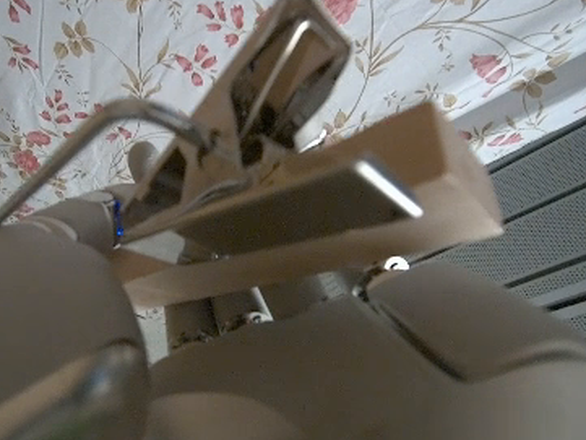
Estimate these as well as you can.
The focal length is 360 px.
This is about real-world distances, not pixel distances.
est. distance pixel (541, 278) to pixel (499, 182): 35.0 cm.
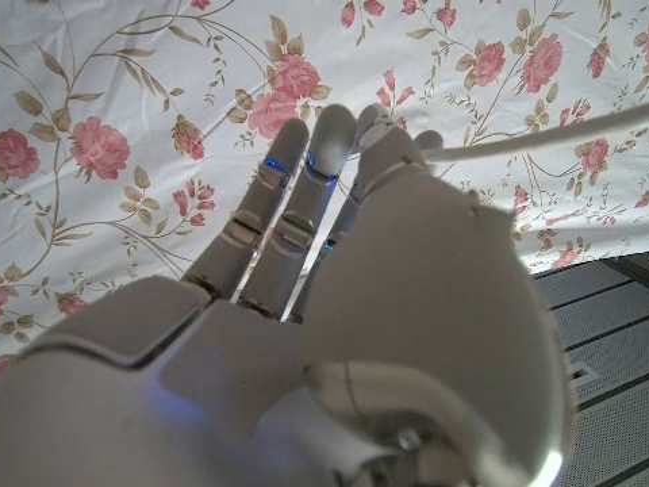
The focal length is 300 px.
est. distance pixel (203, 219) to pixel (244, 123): 13.5 cm.
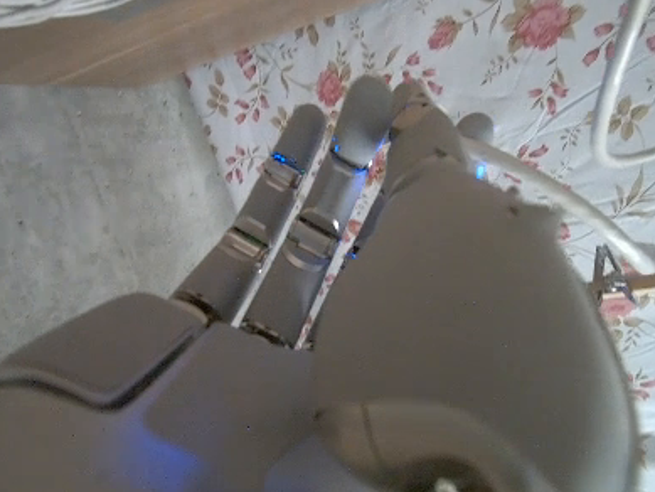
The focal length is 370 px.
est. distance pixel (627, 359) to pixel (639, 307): 8.3 cm.
